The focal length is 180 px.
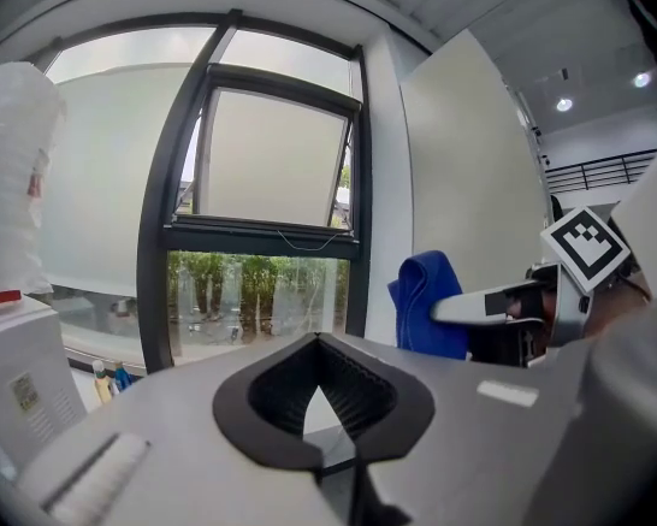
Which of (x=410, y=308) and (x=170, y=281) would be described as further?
(x=170, y=281)

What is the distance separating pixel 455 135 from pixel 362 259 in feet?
2.114

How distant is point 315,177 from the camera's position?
2.802 ft

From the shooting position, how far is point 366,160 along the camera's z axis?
0.862 meters

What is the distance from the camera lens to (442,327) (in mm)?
163

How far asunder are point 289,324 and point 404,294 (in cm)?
85.9

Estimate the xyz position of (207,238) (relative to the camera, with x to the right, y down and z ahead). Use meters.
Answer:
(-0.465, -0.087, 0.615)

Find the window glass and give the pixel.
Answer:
(278, 158)

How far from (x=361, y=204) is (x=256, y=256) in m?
0.577

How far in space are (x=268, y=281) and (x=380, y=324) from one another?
1.844ft

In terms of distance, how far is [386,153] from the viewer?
757 millimetres

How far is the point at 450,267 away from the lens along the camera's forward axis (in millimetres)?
184

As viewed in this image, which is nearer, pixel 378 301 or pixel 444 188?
pixel 444 188

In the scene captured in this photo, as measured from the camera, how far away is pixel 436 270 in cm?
17.3

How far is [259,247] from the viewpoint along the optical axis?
27.76 inches

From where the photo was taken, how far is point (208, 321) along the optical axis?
757 mm

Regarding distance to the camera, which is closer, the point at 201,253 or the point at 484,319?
the point at 484,319

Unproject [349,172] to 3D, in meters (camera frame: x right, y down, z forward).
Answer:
(0.116, -0.482, 0.900)
